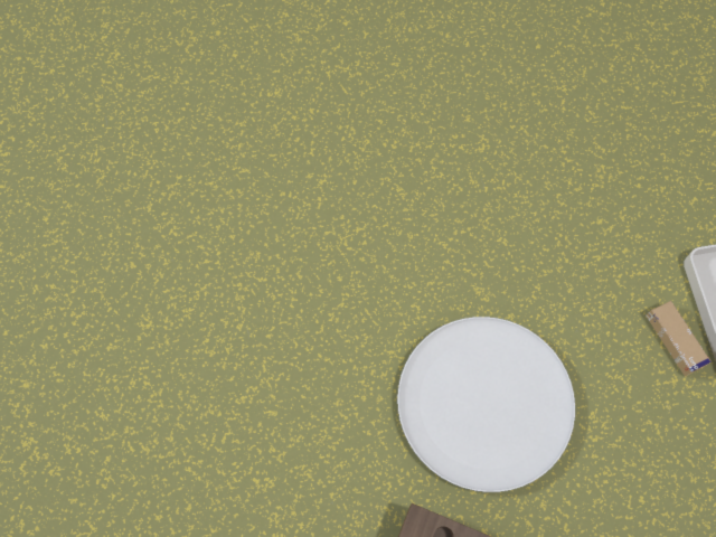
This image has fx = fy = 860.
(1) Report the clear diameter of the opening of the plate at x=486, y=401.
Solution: 13.2 cm
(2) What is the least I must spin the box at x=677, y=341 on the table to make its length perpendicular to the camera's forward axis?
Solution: 64 deg
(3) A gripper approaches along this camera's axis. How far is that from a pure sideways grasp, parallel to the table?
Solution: 69 deg
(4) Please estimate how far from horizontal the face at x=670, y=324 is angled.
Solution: 1 deg
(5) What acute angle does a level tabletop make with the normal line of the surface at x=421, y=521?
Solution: 90 deg
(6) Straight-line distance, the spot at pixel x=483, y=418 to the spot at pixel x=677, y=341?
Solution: 16.1 cm
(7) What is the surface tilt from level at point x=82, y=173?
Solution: 0 deg
